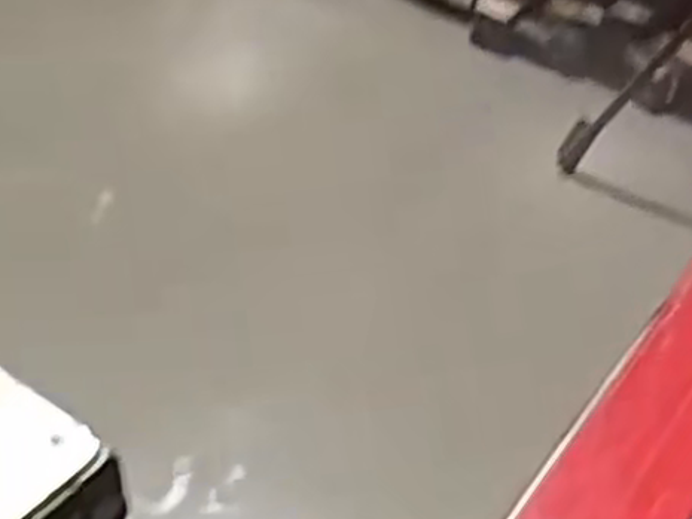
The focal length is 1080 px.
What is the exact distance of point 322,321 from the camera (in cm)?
240.5

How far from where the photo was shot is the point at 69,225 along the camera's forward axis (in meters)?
2.14

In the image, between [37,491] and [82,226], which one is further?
[82,226]

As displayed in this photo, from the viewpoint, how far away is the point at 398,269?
8.007 ft

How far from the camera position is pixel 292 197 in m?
2.34

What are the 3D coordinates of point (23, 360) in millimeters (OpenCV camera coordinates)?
(-641, 202, 2159)

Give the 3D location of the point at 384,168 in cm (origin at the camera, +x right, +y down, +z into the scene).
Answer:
(8.6, -19.9, 240.6)

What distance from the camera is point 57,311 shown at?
2.19 metres

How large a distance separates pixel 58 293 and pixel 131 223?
0.20 meters

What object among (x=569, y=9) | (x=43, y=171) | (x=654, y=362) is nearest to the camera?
(x=654, y=362)

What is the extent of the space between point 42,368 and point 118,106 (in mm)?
546

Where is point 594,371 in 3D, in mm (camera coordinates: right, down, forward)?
(534, 240, 2309)

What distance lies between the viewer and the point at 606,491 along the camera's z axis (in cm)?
49.6

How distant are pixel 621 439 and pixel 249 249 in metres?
1.86

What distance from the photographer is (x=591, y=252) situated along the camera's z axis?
237.2 cm

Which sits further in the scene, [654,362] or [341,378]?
[341,378]

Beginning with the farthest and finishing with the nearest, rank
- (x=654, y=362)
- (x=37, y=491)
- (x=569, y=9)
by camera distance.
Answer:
(x=569, y=9), (x=654, y=362), (x=37, y=491)

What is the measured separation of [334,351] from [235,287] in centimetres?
26.5

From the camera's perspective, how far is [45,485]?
1.513 feet

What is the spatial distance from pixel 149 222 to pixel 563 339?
92.0 centimetres

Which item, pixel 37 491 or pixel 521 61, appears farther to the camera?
pixel 521 61

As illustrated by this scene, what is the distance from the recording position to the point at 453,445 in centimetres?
222.7

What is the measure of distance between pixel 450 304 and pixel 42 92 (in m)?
0.97
